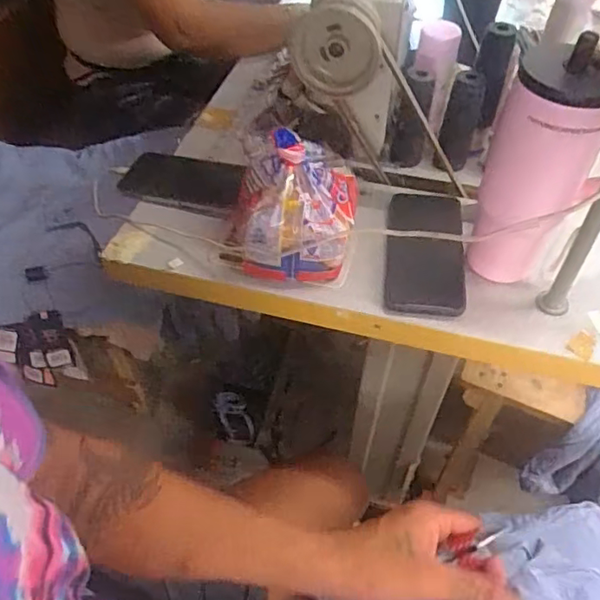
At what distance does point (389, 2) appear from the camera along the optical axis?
0.555 meters

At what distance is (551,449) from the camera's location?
2.656ft

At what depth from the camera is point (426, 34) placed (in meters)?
0.638

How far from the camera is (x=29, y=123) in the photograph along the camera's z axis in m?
1.059

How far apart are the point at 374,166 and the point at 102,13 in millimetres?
546

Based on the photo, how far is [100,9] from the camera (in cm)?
89.5

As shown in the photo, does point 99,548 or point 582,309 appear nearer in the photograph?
point 99,548

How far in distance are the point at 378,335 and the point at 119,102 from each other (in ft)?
2.381

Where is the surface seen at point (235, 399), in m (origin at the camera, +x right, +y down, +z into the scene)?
(-0.131, 0.201, 1.136)

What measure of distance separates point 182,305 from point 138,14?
0.514 m

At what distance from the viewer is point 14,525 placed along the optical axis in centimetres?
26.8

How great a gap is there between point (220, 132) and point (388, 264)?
28.7cm

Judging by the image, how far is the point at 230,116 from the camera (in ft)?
2.438

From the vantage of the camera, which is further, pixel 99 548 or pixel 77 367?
pixel 77 367

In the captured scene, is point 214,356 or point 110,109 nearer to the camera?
point 110,109

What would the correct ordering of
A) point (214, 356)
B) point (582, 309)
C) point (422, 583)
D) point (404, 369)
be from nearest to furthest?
point (422, 583)
point (582, 309)
point (404, 369)
point (214, 356)

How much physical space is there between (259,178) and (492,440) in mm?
796

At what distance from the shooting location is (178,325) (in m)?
1.133

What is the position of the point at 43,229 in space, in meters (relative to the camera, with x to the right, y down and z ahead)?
(-0.400, -0.110, 0.875)

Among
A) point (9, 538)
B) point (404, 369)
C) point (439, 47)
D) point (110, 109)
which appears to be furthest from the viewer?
point (110, 109)

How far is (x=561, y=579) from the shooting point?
487 mm

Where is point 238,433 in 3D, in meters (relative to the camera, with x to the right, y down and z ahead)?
(-0.124, 0.269, 1.126)

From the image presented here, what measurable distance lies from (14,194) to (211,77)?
1.219 ft
